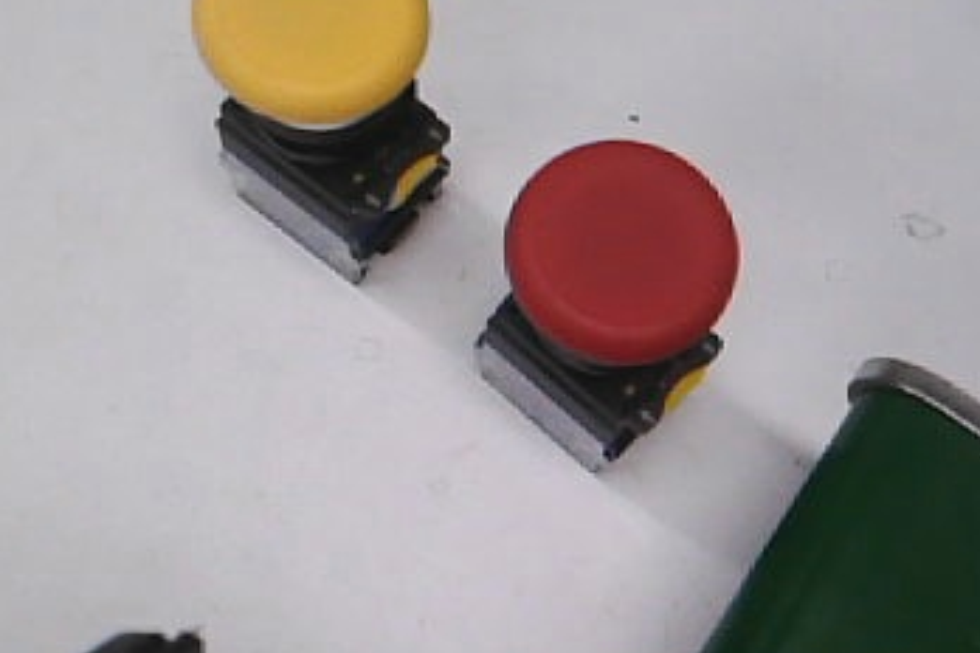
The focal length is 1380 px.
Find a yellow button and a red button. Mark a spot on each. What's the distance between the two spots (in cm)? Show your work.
Yellow button: pixel (308, 4), depth ≈ 22.9 cm
Red button: pixel (620, 237), depth ≈ 22.4 cm
Difference across the image ≈ 6.5 cm
Depth difference = 22.9 - 22.4 = 0.5 cm
Distance = √(difference across the image² + depth difference²) = √(6.5² + 0.5²) = 6.5 cm
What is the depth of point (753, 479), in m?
0.293
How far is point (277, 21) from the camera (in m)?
0.227
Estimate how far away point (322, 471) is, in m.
0.281
